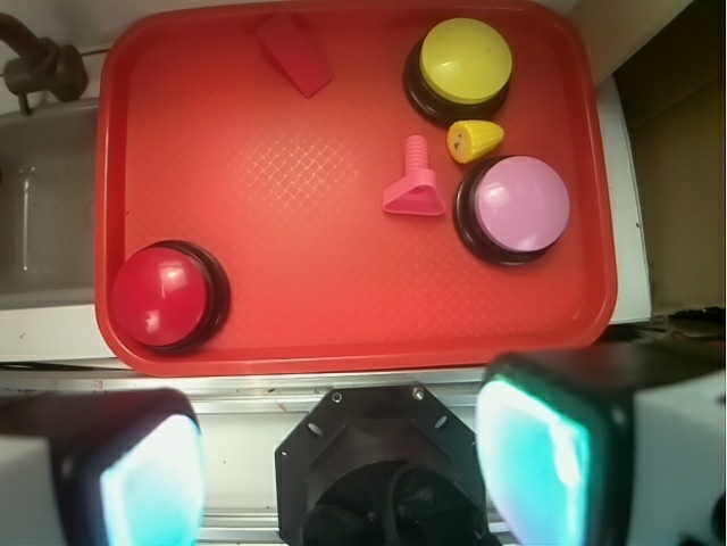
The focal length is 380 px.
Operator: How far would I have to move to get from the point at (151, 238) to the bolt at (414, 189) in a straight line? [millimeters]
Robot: 212 millimeters
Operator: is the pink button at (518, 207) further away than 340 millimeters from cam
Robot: nope
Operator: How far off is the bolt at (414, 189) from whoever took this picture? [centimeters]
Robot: 26.1 centimeters
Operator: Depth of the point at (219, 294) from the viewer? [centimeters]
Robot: 28.7 centimeters
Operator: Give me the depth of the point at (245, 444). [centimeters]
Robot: 29.1 centimeters
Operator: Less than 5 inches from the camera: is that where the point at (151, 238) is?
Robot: nope
